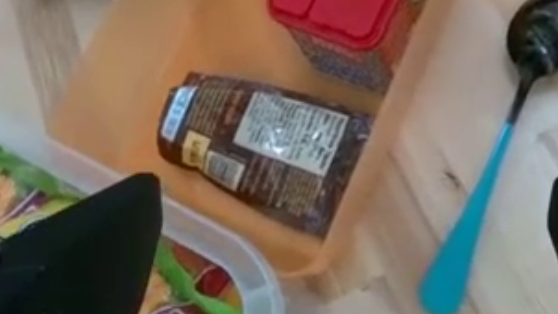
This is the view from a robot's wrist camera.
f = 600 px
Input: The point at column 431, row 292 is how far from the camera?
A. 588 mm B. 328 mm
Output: B
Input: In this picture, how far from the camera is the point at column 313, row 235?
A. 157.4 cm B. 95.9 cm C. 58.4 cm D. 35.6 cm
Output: D
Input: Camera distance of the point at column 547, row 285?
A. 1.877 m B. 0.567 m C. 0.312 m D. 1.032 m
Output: C
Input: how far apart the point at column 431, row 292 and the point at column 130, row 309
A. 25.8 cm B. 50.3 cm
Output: A
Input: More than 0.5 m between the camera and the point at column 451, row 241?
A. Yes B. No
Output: B
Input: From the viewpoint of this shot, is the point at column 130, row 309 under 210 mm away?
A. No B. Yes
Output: B
